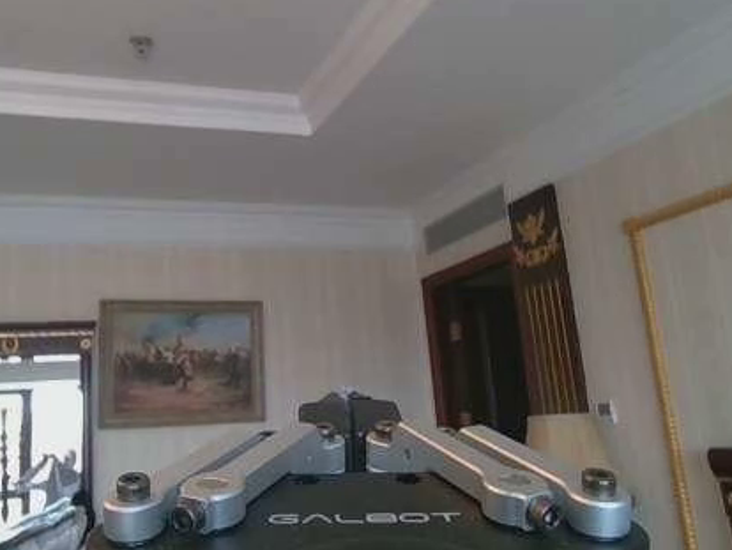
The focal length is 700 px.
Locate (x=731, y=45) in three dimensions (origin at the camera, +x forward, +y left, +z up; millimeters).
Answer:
(2259, -1142, 724)

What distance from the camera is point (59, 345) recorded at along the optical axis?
10.257 ft

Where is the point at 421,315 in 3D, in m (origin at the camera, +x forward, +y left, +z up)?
(4.025, -0.308, -0.229)

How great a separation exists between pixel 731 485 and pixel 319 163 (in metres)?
2.00

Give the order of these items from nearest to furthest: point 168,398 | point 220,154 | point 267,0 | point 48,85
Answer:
point 267,0
point 48,85
point 220,154
point 168,398

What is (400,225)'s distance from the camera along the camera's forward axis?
13.439ft

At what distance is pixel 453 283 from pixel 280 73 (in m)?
1.68

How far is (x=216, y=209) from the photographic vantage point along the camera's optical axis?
3.64 meters

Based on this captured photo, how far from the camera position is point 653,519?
8.439ft

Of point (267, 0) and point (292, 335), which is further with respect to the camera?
point (292, 335)

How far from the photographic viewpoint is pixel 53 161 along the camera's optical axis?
282.6 centimetres

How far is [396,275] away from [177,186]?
1367mm

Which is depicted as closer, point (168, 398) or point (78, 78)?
point (78, 78)

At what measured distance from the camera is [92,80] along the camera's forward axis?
244.4 centimetres

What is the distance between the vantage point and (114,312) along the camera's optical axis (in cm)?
329.6

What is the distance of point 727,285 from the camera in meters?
2.30

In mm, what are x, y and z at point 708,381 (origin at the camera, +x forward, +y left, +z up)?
(2374, -1108, -344)

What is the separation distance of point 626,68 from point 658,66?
116 millimetres

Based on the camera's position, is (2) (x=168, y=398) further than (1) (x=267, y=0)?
Yes

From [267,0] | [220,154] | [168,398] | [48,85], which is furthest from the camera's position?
[168,398]

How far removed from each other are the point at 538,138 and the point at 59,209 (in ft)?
7.49

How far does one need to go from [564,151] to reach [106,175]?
6.563ft

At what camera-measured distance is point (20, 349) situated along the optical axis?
9.999 ft
